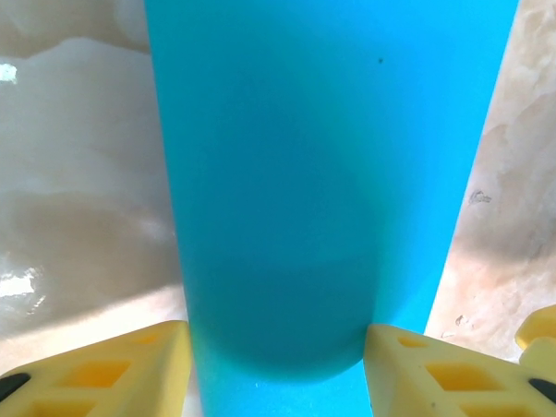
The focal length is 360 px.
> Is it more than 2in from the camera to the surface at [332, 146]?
yep
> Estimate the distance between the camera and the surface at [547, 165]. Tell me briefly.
6.7in.
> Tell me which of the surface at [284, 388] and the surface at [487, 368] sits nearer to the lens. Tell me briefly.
the surface at [487, 368]
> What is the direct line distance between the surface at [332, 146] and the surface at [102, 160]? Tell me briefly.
Somewhere around 2.1in.
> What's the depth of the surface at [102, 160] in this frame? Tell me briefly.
Its depth is about 3.4in.
